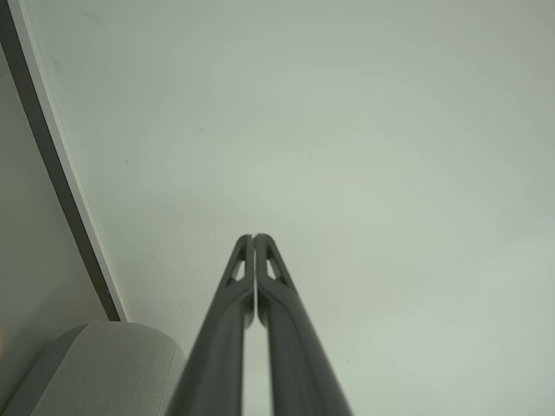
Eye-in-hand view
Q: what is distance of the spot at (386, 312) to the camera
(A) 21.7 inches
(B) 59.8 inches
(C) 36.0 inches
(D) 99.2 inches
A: C
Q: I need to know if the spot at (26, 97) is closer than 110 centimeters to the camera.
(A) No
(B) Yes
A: B
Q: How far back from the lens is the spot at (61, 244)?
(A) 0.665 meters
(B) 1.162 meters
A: A
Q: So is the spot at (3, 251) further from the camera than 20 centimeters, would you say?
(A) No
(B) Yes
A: B
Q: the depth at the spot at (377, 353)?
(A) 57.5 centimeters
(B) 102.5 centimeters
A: B
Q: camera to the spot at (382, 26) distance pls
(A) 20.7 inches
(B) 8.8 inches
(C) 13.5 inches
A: A
